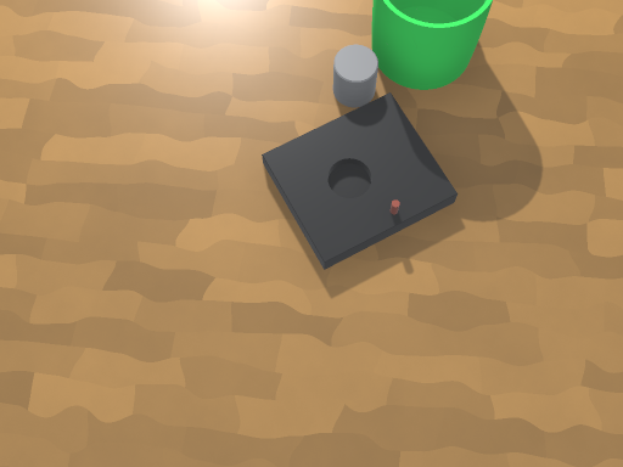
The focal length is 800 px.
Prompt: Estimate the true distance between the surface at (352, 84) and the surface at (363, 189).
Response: roughly 3 inches

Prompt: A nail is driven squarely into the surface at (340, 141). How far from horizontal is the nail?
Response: roughly 90°

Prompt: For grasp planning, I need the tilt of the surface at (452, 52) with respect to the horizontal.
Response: roughly 88°

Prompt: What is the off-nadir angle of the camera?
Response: roughly 21°

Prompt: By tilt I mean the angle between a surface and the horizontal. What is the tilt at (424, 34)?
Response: roughly 90°

